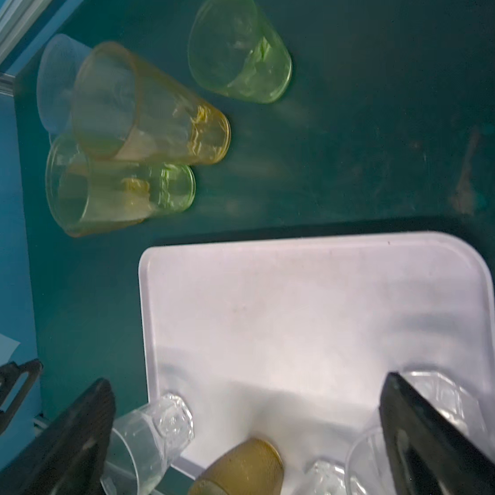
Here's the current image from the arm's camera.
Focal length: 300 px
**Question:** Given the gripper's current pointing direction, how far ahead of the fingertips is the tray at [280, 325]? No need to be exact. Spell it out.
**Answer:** sixteen centimetres

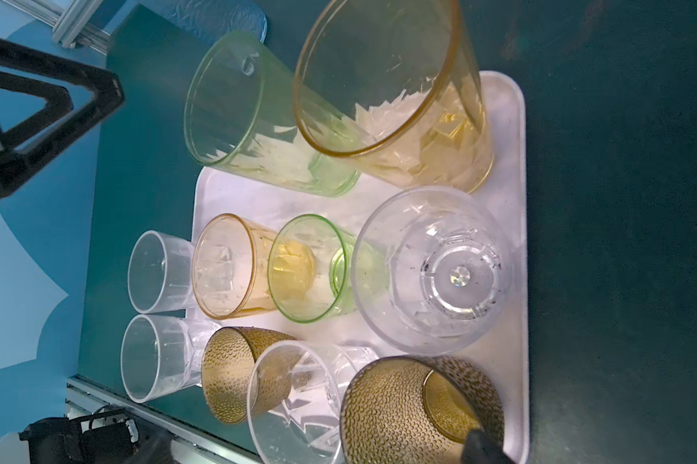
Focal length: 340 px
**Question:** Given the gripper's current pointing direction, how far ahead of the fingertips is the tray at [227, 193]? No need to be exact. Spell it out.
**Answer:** thirty-six centimetres

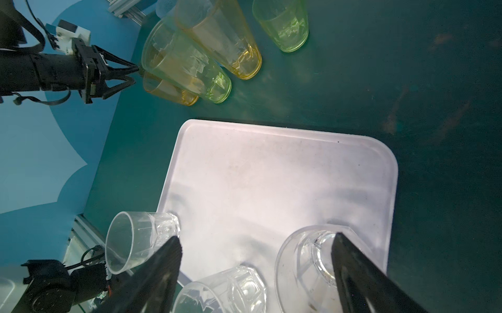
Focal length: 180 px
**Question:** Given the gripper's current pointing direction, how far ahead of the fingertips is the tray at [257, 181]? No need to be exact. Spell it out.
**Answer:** sixteen centimetres

